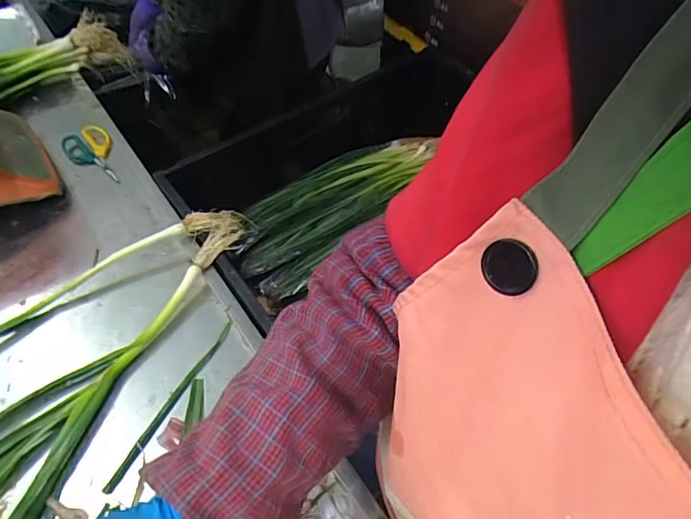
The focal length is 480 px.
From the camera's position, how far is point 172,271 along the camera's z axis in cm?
70.6

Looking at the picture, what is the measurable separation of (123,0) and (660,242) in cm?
169.6

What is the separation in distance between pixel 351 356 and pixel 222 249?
1.290 ft

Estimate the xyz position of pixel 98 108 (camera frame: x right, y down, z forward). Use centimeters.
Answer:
(-50.5, -30.8, 98.4)

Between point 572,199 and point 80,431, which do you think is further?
point 80,431

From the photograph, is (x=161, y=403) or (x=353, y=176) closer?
(x=161, y=403)

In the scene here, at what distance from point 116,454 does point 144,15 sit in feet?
3.248

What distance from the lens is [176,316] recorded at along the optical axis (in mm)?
656

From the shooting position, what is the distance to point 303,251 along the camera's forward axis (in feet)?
2.467

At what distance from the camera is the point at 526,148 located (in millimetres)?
210

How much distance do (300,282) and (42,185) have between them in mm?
438

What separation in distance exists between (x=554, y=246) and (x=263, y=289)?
606 mm

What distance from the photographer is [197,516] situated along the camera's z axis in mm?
270

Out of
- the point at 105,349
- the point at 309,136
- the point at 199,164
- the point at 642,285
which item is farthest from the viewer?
the point at 309,136

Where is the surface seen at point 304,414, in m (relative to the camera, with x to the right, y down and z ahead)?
(-0.026, 0.098, 0.307)

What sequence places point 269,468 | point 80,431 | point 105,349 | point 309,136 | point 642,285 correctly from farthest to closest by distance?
point 309,136, point 105,349, point 80,431, point 269,468, point 642,285

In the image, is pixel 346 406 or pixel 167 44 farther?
pixel 167 44

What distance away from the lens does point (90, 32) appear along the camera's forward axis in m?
0.965

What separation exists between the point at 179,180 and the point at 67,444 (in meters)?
0.423

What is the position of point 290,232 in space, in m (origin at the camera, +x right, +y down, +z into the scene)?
(-0.088, -0.043, 0.764)

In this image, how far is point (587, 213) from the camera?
18.4 centimetres

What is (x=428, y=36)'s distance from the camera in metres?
1.096

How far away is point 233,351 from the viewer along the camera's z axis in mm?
625
